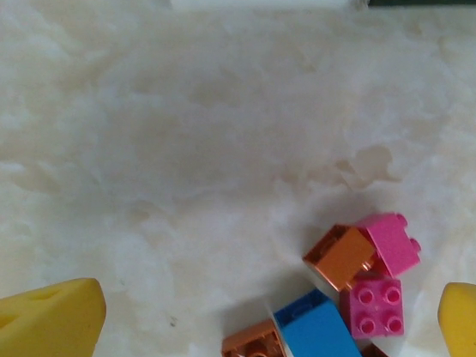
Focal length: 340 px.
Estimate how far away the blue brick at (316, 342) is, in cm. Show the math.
Physical span ≈ 3.1 cm
Endpoints: (293, 355), (346, 327)
Apparent span = √((346 - 293)² + (355 - 327)²) = 60 px
Distance from the camera = focal length × physical span / apparent span = 340 × 3.1 / 60 = 17.6 cm
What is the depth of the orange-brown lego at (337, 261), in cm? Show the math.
Physical span ≈ 3.1 cm
Endpoints: (323, 277), (363, 235)
Apparent span = √((363 - 323)² + (277 - 235)²) = 58 px
Distance from the camera = focal length × physical span / apparent span = 340 × 3.1 / 58 = 18.2 cm
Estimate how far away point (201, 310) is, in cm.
20.1
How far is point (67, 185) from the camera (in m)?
0.20
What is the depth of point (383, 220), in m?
0.19
